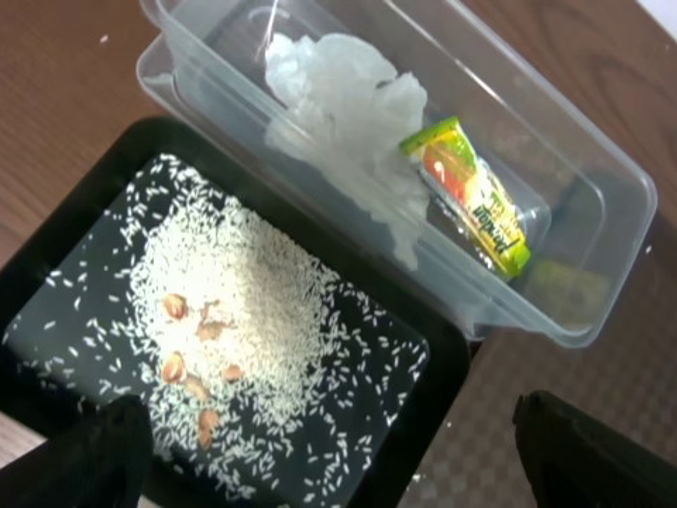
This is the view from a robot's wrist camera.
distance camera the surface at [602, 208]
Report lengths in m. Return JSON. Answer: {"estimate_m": 0.331}
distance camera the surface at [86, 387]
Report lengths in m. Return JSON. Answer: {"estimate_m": 0.279}
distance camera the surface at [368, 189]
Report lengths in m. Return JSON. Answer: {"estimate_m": 0.268}
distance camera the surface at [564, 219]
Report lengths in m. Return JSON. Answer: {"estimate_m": 0.370}
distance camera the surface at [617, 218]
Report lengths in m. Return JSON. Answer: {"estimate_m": 0.317}
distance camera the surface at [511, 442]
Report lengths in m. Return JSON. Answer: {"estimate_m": 0.361}
